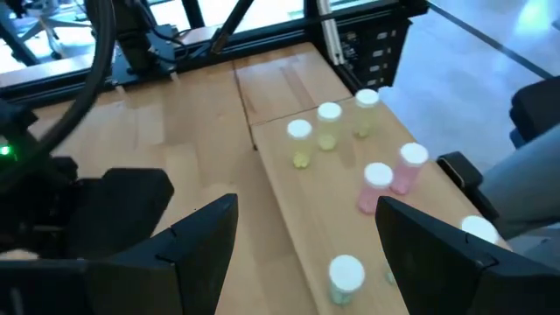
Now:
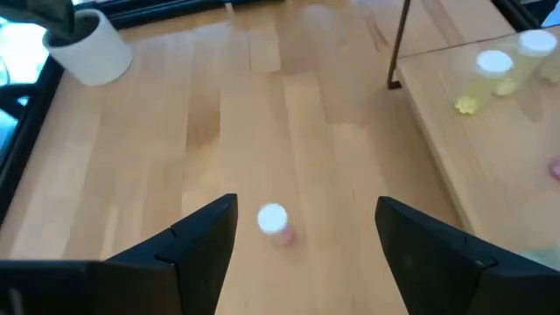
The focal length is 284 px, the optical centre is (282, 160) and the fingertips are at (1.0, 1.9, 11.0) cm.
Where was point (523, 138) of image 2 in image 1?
[341, 183]
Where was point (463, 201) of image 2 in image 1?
[295, 242]
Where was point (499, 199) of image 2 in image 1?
[322, 236]
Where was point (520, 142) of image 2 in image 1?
[338, 186]
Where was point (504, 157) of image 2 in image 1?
[327, 200]
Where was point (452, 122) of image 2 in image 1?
[290, 176]
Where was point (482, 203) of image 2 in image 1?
[309, 241]
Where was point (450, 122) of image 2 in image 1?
[288, 176]
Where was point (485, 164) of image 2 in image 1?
[313, 207]
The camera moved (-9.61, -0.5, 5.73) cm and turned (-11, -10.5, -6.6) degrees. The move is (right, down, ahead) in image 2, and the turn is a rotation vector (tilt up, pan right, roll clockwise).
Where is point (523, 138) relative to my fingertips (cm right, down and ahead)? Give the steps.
In image 1: (341, 183)
Lens distortion: small
Without the rotation = (341, 183) rotated by (11, 10.5, 6.6) degrees = (398, 138)
Parallax in x = 398 - 523 = -125 px
Pixels from centre = 398 - 282 = 116 px
Depth = (focal length · move right - pixels from centre · move ahead) / parallax = (284 · (-9.61) - 116 · 5.73) / (-125) = (-2729.24 - 664.68) / (-125) = -3393.92 / (-125) = 27.2 cm
Right of the camera ≈ 23.4 cm
Down from the camera ≈ -2.1 cm
Offset = (right, down, depth) - fingertips = (23.4, -2.1, 27.2) - (1.0, 1.9, 11.0) = (22.4, -4.0, 16.2) cm
Between the fingers? no
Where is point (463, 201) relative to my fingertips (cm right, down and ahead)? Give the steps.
In image 1: (295, 242)
Lens distortion: small
Without the rotation = (295, 242) rotated by (11, 10.5, 6.6) degrees = (340, 190)
Parallax in x = 340 - 463 = -123 px
Pixels from centre = 340 - 282 = 58 px
Depth = (focal length · move right - pixels from centre · move ahead) / parallax = (284 · (-9.61) - 58 · 5.73) / (-123) = (-2729.24 - 332.34) / (-123) = -3061.58 / (-123) = 24.9 cm
Right of the camera = (x - centre x) · depth / focal length = (463 - 282) · 24.9 / 284 = 15.9 cm
Down from the camera = (y - centre y) · depth / focal length = (201 - 160) · 24.9 / 284 = 3.6 cm
Offset = (right, down, depth) - fingertips = (15.9, 3.6, 24.9) - (1.0, 1.9, 11.0) = (14.9, 1.7, 13.9) cm
Between the fingers? no
